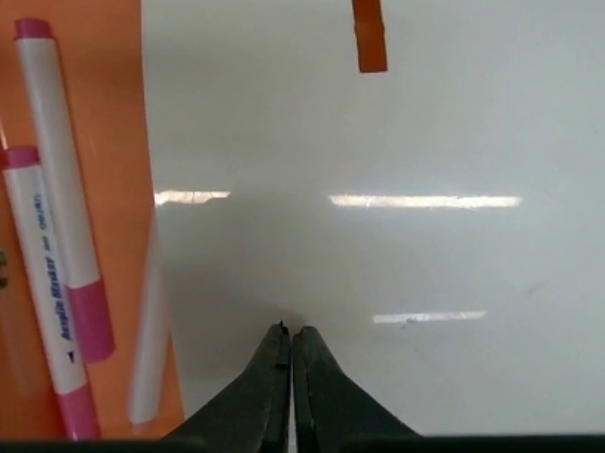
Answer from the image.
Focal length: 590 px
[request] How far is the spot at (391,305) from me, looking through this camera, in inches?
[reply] 5.8
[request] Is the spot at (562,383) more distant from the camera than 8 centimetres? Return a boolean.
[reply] True
